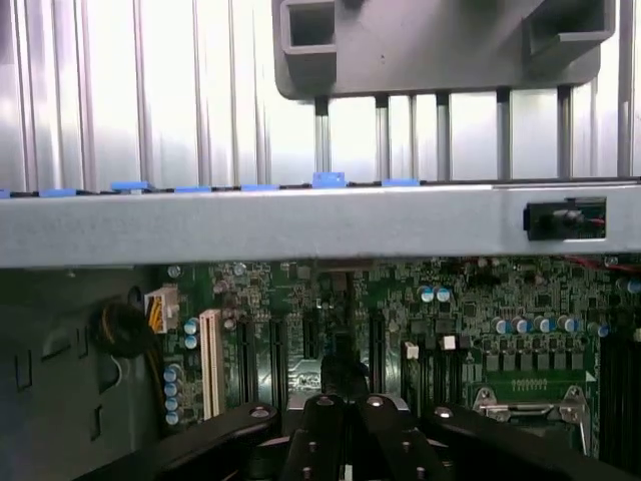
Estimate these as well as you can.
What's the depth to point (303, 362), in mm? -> ~246 mm
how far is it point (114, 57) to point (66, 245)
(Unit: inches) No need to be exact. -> ~8 in
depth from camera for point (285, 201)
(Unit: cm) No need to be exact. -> ~9 cm
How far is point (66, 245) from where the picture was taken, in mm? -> ~94 mm
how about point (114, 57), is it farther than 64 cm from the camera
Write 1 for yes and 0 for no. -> 0
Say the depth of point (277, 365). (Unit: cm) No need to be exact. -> ~25 cm
